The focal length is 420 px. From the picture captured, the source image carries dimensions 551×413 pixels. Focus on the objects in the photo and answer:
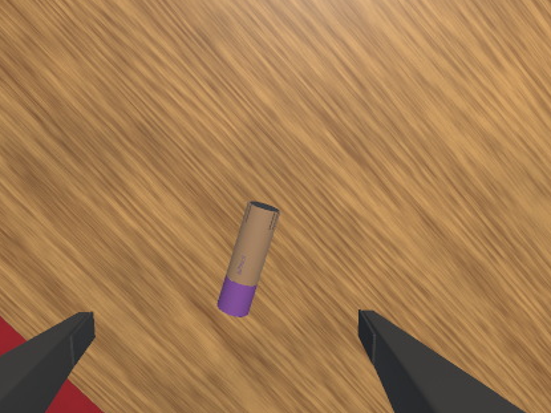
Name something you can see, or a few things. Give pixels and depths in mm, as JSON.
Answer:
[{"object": "battery", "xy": [247, 258], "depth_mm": 255}]

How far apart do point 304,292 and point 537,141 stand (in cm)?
17.4

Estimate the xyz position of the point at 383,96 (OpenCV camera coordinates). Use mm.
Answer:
(66, -68, 262)

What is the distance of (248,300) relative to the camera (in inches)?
10.39

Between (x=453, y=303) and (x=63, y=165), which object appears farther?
(x=453, y=303)

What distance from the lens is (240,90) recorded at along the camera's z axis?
0.257 meters

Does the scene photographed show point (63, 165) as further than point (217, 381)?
No

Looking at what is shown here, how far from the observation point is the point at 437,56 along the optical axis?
0.260 meters

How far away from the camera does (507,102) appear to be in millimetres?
267

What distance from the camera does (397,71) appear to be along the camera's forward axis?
260 millimetres

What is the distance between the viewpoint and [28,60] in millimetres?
246

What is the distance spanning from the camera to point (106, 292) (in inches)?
10.87

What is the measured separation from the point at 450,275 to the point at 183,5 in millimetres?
239

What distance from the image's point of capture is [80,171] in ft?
0.853

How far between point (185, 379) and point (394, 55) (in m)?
0.251

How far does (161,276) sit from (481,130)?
0.223 m

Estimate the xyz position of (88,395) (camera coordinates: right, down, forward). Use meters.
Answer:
(-0.130, 0.130, 0.289)
